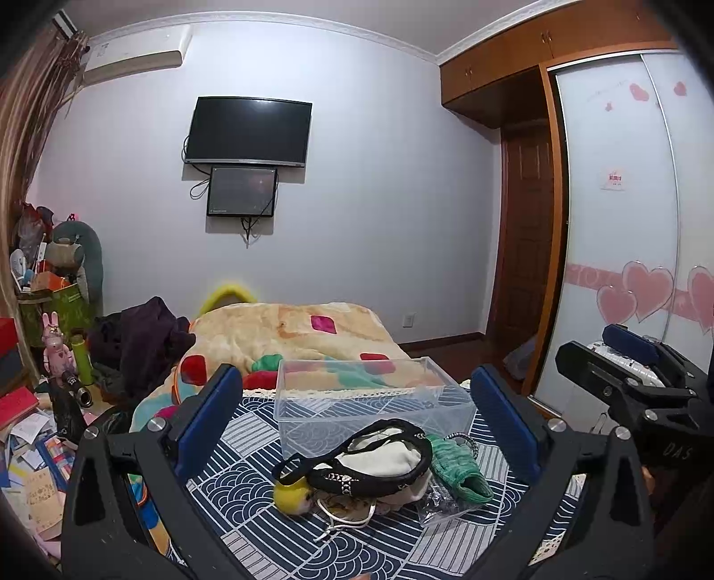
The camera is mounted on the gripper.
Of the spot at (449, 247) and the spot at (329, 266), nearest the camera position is the spot at (329, 266).
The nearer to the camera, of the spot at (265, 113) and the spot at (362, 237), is the spot at (265, 113).
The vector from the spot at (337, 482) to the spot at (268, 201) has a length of 149 centimeters.
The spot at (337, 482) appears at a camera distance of 20 centimeters.
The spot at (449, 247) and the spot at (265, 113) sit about 165 centimeters from each other.
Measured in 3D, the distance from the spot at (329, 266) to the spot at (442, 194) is 104 centimeters.
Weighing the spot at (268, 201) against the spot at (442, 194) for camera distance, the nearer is the spot at (268, 201).
